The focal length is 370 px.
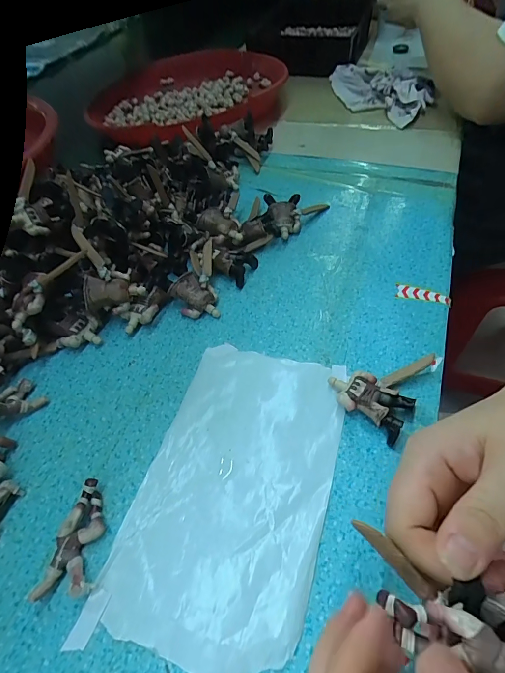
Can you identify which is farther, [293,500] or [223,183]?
[223,183]

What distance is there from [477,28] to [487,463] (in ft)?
1.620

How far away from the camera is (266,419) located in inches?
10.66

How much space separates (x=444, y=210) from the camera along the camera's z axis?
40.5cm

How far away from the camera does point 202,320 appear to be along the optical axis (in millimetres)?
332

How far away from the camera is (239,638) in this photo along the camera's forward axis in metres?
0.196

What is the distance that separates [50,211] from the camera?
329mm

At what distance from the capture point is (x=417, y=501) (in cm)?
16.5

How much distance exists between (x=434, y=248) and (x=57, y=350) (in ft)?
1.205

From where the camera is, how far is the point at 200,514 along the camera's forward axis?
23.5 centimetres

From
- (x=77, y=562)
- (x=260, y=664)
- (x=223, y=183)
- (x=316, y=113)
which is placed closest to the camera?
(x=260, y=664)

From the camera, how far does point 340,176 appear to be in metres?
0.447

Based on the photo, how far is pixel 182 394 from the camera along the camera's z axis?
289mm

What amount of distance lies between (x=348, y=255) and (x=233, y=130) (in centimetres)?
23.1

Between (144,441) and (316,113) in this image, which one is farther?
(316,113)

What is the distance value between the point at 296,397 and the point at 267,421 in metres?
0.029

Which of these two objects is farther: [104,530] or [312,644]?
[104,530]

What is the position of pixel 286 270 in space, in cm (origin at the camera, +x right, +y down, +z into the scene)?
(3.3, -6.4, 36.2)

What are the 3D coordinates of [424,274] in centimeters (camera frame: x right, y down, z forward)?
(16.2, -5.9, 35.1)

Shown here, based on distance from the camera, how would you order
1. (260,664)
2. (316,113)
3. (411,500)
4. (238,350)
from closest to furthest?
1. (411,500)
2. (260,664)
3. (238,350)
4. (316,113)

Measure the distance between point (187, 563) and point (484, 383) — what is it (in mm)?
910

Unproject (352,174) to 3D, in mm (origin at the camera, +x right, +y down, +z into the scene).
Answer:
(121, -196, 448)

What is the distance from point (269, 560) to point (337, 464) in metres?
0.073
